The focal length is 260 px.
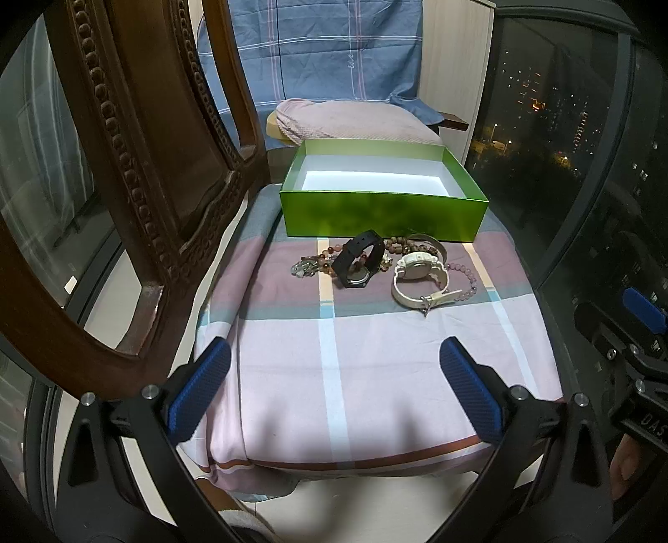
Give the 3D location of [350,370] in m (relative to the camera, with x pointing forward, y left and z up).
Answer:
(0.221, -0.016, -0.097)

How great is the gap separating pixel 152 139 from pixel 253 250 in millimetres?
173

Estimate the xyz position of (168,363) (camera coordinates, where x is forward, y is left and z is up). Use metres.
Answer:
(0.157, 0.127, -0.076)

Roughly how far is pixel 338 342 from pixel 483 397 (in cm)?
18.4

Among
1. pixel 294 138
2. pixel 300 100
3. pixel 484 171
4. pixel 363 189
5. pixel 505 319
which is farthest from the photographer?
pixel 484 171

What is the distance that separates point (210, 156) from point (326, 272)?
189 mm

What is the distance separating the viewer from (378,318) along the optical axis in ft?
0.854

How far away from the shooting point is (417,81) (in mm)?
853

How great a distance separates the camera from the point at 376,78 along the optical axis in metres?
0.842

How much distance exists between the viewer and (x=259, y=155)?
35.9 centimetres

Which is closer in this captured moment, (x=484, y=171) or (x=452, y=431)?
(x=452, y=431)

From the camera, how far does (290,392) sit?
20.5 centimetres

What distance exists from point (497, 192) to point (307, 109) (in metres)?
0.934

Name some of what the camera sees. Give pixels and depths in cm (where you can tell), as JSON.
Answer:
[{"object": "box", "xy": [381, 217], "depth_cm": 31.7}, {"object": "black watch", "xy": [358, 264]}]

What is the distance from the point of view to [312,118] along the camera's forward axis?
50.2 centimetres

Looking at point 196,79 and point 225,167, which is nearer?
point 196,79

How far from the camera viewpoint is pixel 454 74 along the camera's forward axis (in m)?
0.826

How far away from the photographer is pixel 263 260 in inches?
12.36
